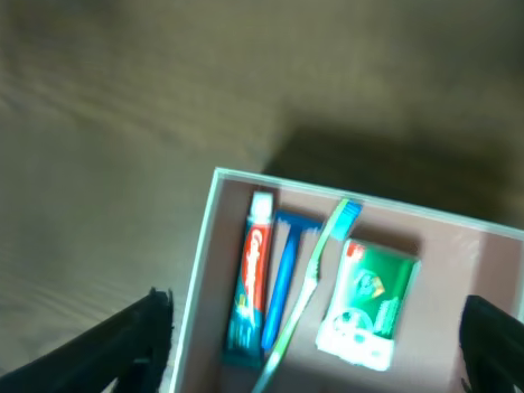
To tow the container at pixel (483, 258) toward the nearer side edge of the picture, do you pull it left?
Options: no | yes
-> no
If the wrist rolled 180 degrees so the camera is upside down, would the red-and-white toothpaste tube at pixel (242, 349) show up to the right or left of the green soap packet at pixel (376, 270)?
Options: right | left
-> right
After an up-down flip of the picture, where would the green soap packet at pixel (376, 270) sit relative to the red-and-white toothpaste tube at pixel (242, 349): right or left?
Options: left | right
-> right
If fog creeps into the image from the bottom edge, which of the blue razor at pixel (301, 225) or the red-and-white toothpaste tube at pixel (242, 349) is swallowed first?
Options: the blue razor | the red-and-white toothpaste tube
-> the red-and-white toothpaste tube
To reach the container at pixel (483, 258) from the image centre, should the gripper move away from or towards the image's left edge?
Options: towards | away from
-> away from
